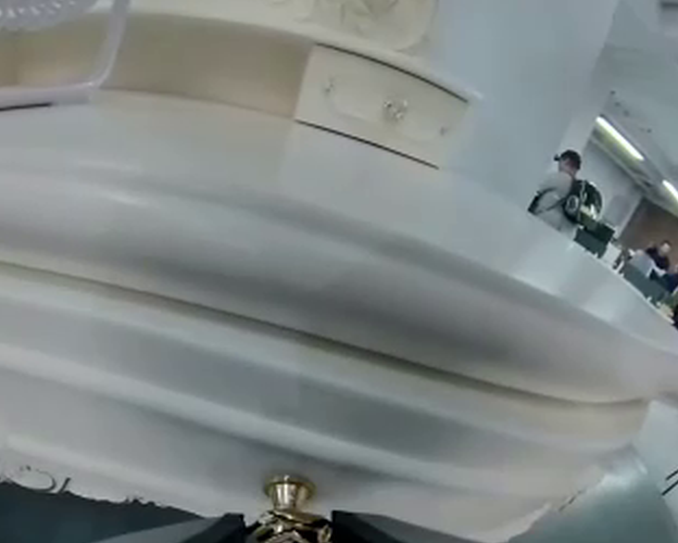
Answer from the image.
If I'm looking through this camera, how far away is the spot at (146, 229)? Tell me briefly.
About 78 millimeters from the camera.
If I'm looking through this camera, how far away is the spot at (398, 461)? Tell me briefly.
About 96 millimeters from the camera.
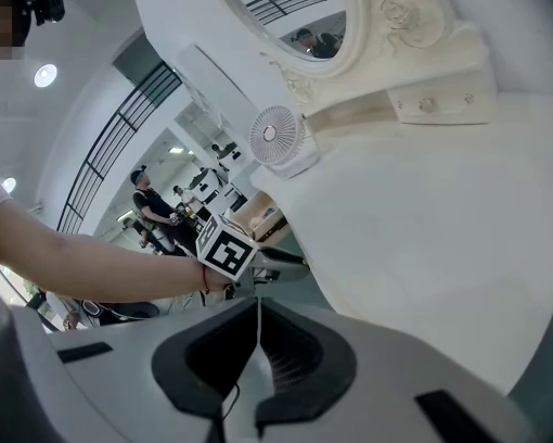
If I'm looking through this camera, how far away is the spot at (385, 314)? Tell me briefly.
About 112 millimeters from the camera.
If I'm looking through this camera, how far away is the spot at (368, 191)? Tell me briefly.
About 222 millimeters from the camera.
